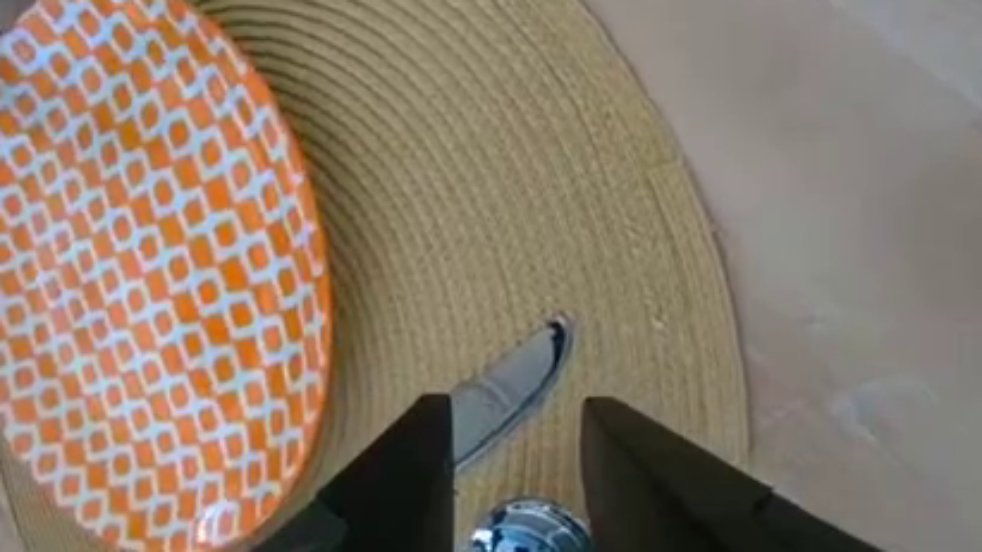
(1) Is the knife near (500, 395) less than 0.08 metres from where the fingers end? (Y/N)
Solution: N
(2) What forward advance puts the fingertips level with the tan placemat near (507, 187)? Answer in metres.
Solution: 0.123 metres
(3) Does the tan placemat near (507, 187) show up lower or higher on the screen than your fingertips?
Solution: higher
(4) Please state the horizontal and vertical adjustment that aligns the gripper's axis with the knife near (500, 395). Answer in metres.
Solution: right 0.003 metres, then down 0.050 metres
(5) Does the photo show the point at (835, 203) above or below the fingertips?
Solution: above
